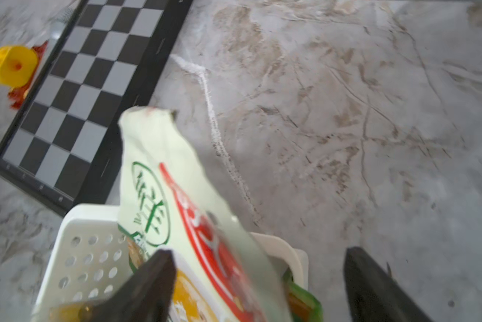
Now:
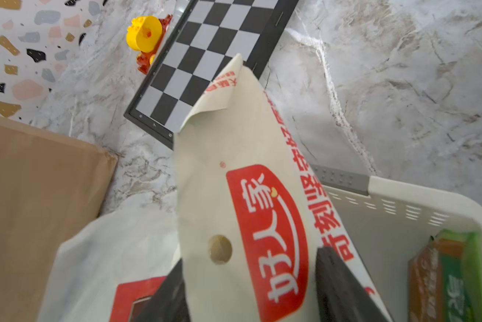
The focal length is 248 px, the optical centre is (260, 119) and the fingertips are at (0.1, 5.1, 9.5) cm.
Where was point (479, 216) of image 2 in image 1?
[287, 254]
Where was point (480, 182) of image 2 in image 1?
[330, 200]
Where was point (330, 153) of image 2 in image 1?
[211, 184]
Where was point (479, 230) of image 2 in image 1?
[290, 267]
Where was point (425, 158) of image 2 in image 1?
[289, 181]
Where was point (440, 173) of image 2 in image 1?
[300, 195]
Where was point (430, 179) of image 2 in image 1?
[292, 202]
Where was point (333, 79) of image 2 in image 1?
[214, 107]
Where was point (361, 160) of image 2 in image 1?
[238, 190]
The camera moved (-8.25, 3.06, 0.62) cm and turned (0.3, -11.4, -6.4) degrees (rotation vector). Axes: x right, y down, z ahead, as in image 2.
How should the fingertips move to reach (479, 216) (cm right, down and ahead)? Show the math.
Match in image 1: (287, 254)
Lens distortion: small
With the camera's turn undone = (287, 254) rotated by (-0.3, 11.4, 6.4) degrees = (323, 266)
Disparity in x = 323 − 479 = -156 px
Pixels from centre = 323 − 260 = 63 px
Depth = (focal length × move right − pixels from centre × move ahead) ÷ disparity = (248 × (-8.25) − 63 × 0.62) ÷ (-156) = (-2046 − 39.06) ÷ (-156) = -2085.06 ÷ (-156) = 13.4 cm
Right of the camera ≈ 11.9 cm
Down from the camera ≈ 4.9 cm
Offset = (right, down, depth) − fingertips = (11.9, 4.9, 13.4) − (0.1, 5.1, 9.5) = (11.8, -0.2, 3.9) cm
Between the fingers? no
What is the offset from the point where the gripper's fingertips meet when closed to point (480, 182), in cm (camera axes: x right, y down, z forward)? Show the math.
Match in image 1: (330, 200)
Lens distortion: small
With the camera's turn undone = (330, 200) rotated by (-0.3, 11.4, 6.4) degrees = (377, 219)
Disparity in x = 377 − 480 = -103 px
Pixels from centre = 377 − 260 = 117 px
Depth = (focal length × move right − pixels from centre × move ahead) ÷ disparity = (248 × (-8.25) − 117 × 0.62) ÷ (-103) = (-2046 − 72.54) ÷ (-103) = -2118.54 ÷ (-103) = 20.6 cm
Right of the camera ≈ 18.4 cm
Down from the camera ≈ 4.9 cm
Offset = (right, down, depth) − fingertips = (18.4, 4.9, 20.6) − (0.1, 5.1, 9.5) = (18.3, -0.2, 11.1) cm
Between the fingers? no
